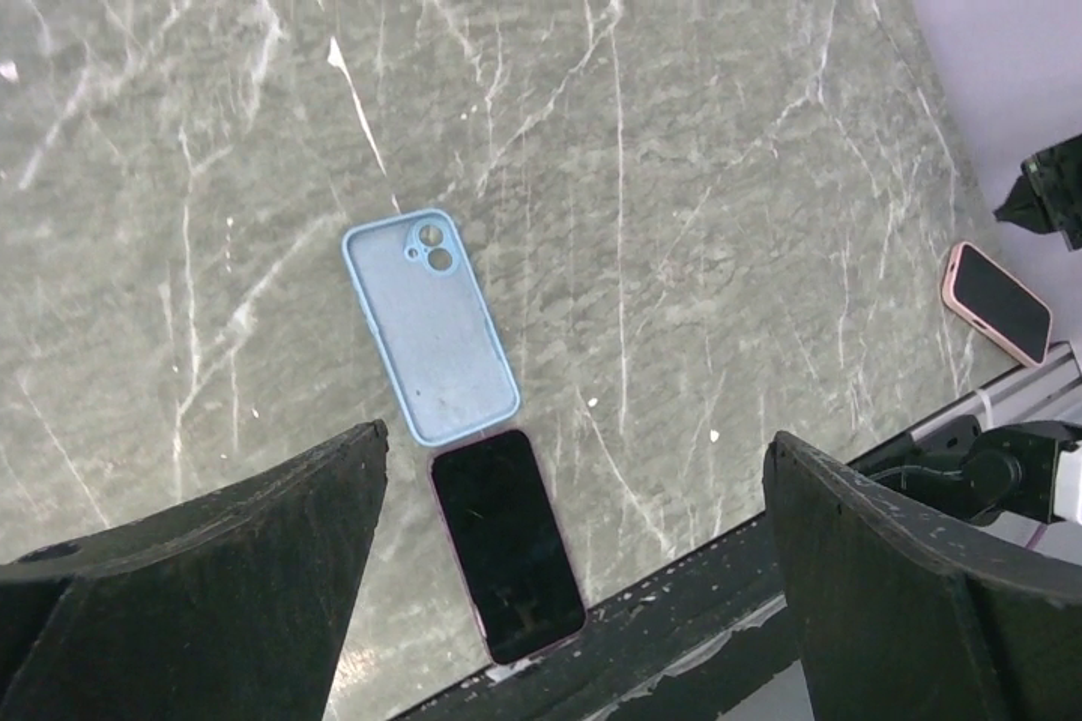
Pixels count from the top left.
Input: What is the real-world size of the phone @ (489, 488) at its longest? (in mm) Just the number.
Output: 144
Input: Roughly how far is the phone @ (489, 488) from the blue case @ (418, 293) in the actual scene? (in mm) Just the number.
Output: 138
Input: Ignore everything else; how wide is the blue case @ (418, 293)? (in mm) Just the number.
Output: 76
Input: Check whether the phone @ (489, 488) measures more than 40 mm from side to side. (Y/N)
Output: Y
